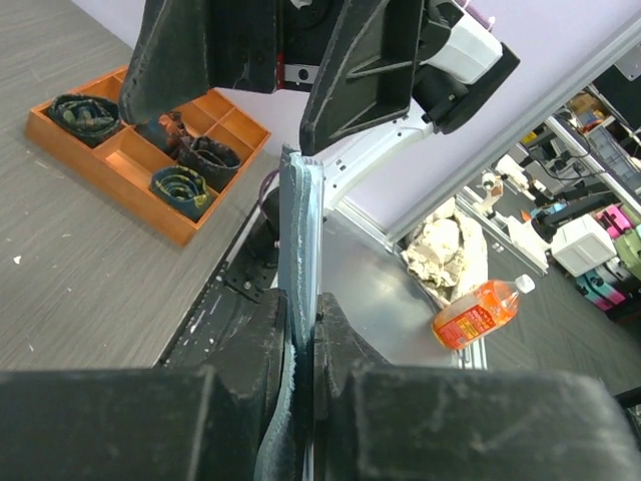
Prompt: What's the distance to the point at (57,288) from the camera position, in cm? Use a full sentence.
Response: The distance between the lens and the point at (57,288) is 47.6 centimeters.

Prompt: What's the distance to the point at (43,189) from the camera position, in cm? Use a full sentence.
Response: The distance between the lens and the point at (43,189) is 53.6 centimeters.

Prompt: What's the distance to the point at (25,147) from the camera position, in cm? Use a full sentence.
Response: The distance between the lens and the point at (25,147) is 55.4 centimeters.

